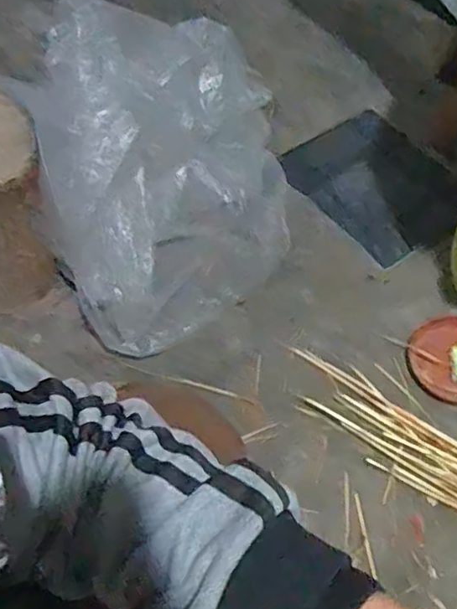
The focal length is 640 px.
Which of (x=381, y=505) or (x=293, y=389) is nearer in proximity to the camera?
(x=381, y=505)

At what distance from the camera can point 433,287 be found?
1076 mm

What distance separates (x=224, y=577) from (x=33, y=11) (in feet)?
3.850

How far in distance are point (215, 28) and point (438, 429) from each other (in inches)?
29.40

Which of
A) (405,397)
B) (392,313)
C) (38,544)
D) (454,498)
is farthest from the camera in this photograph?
(392,313)

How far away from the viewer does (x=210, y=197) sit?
3.400ft

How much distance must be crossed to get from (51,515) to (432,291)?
881 millimetres

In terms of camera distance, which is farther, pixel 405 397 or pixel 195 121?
pixel 195 121

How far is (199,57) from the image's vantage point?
1.078 meters

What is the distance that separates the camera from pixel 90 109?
832 mm

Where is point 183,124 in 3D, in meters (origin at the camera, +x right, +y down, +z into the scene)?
(-0.069, -0.273, 1.023)

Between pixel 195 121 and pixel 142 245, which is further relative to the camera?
pixel 195 121

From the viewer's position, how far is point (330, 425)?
2.978 ft

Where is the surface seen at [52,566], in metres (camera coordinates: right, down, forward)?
(-0.092, 0.137, 0.322)

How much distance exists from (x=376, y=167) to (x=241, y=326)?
1.785 feet

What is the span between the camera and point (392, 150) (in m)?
1.309

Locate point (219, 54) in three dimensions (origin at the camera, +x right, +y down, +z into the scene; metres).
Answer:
(-0.016, -0.413, 1.128)

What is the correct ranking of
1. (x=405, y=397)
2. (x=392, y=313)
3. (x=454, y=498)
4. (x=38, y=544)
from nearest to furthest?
(x=38, y=544)
(x=454, y=498)
(x=405, y=397)
(x=392, y=313)

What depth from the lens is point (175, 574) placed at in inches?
11.98

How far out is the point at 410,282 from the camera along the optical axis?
107.1 cm

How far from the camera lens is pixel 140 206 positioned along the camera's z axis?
89.9cm

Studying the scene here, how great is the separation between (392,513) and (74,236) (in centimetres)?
56.7

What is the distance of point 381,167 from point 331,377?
0.555 meters
